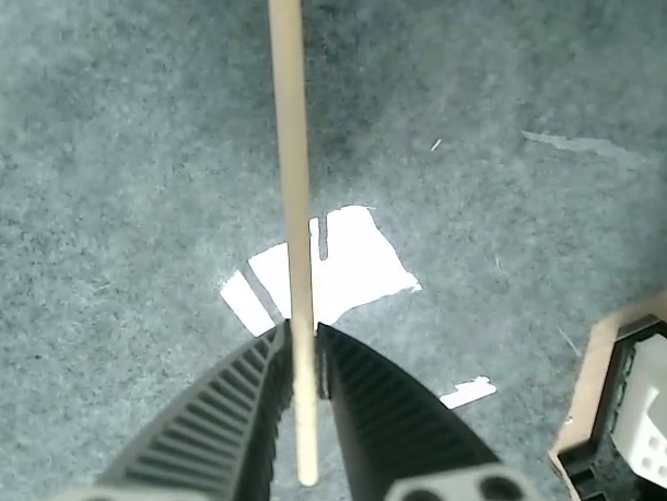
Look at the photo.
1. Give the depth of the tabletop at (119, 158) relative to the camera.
Estimated at 16.5 centimetres.
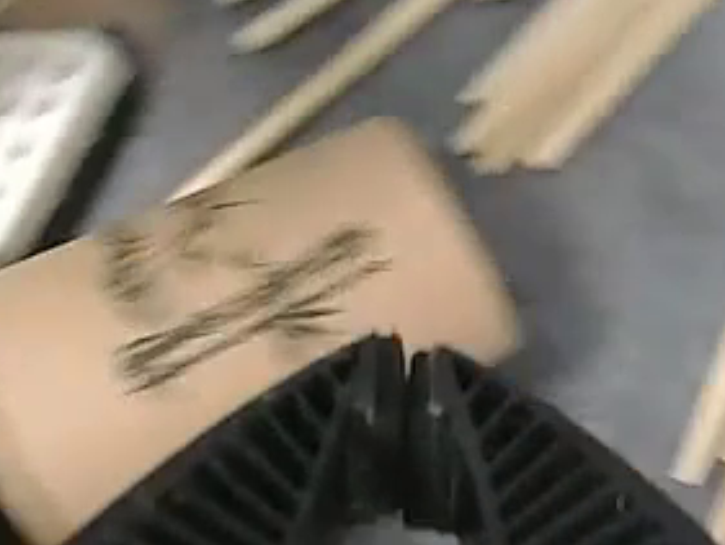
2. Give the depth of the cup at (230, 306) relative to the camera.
Estimated at 20.2 centimetres.
